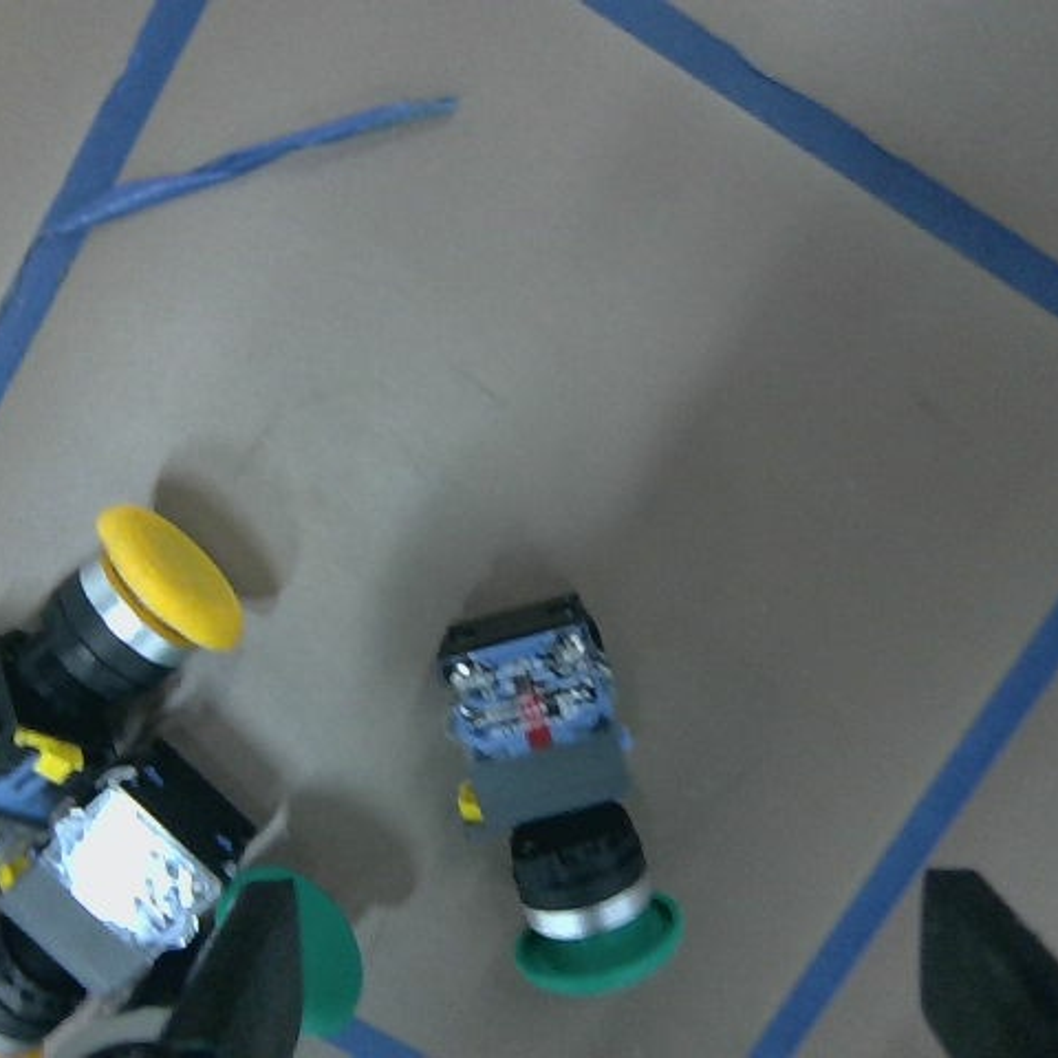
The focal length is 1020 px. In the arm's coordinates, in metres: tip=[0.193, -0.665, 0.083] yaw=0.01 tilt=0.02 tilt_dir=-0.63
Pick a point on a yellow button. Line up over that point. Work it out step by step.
Yellow button: at (166, 574)
Going straight down, the gripper lands at: (578, 769)
Gap right in the image ≈ -0.084 m
Gap up in the image ≈ 0.045 m
Image right, in the arm's axes = (cos(yaw), sin(yaw)) = (cos(0.01), sin(0.01)) = (1.000, 0.010)
Image up, in the arm's axes = (-sin(yaw), cos(yaw)) = (-0.010, 1.000)
Move = gap right · image right + gap up · image up = -0.084 · (1.000, 0.010) + 0.045 · (-0.010, 1.000) = (-0.084, 0.044) m
Target = tip + move = (0.193, -0.665) + (-0.084, 0.044) = (0.109, -0.621) m
Length of the move = √((-0.084)² + 0.044²) = 0.095 m
Lined up to begin with (within 0.02 m)? 0.095 ≥ 0.02, so no
